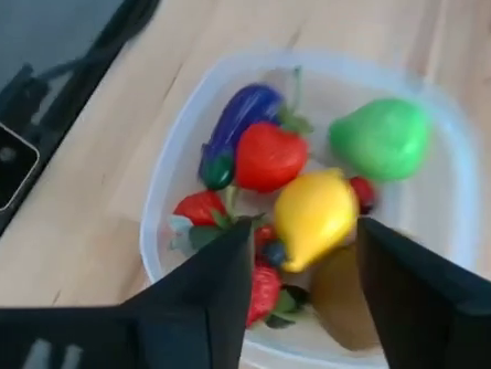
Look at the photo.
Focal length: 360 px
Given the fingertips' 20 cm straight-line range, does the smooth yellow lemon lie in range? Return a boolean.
true
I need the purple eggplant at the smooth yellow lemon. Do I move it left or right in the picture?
right
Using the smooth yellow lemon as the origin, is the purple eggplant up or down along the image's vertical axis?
up
